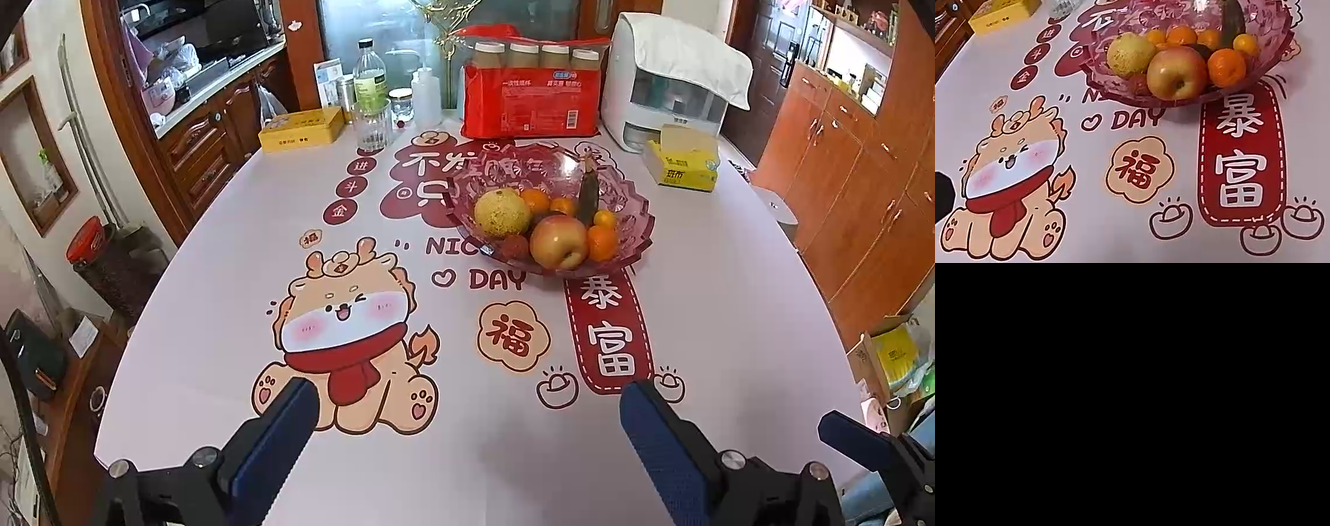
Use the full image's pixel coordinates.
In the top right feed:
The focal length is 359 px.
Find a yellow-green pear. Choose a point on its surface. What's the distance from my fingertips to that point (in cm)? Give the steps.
Where the fingertips would meet: at (1171, 262), depth ≈ 12.9 cm
Yellow-green pear: at (1132, 52), depth ≈ 41.0 cm
Forward = object depth − fingertip depth = 41.0 − 12.9 = 28.1 cm
Right of the fingertips ≈ -4.3 cm
Down from the fingertips ≈ -16.8 cm
Distance = √(forward² + right² + down²) = √(28.1² + (-4.3)² + (-16.8)²) = 33.0 cm
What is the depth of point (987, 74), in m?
0.65
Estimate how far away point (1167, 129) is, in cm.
43.9
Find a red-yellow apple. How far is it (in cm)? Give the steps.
Position in the image: (1176, 71)
Edge pixels: (1146, 76), (1206, 70)
Span in the image = √((1206 − 1146)² + (76 − 70)²) = 60 px
True span ≈ 6.5 cm
Distance = focal length × true span ÷ span in the image = 359 × 6.5 ÷ 60 = 38.9 cm
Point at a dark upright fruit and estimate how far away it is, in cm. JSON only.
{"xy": [1233, 14], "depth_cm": 44.2}
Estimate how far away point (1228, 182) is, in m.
0.37
